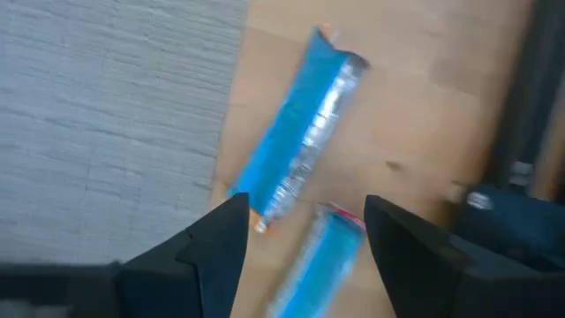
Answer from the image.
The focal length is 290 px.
> Compute the norm of the vector from point (26, 258) to point (178, 236). Report lengths in centimeters. A rough figure will do. Return JSON.
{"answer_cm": 17}
> Which is closer to the camera if you compare point (26, 258) and point (178, 236)? Return JSON.
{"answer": "point (178, 236)"}
> Point (395, 243) is how far from the camera, in centimeters? A rough figure will do. Return JSON.
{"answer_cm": 8}
> What distance separates point (536, 19) from the camera, in centimeters? A rough figure will do. Return JSON.
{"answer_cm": 18}
> At what distance from the camera does point (170, 48) appear, in centimeters? A rough figure will do. Return JSON.
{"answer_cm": 17}
> Find out if point (22, 167) is farther than 13 centimeters from the camera
Return JSON.
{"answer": true}
